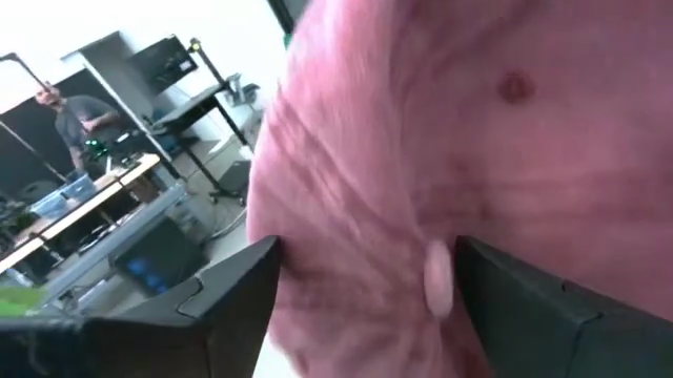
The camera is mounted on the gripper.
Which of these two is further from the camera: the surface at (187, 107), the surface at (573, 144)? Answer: The surface at (187, 107)
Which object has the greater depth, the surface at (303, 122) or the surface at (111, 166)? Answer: The surface at (111, 166)
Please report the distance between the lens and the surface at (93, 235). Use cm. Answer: ~227.5 cm
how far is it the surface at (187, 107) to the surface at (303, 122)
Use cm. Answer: ~291.5 cm
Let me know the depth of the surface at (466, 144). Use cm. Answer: ~11.5 cm
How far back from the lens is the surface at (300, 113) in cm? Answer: ~9.7 cm
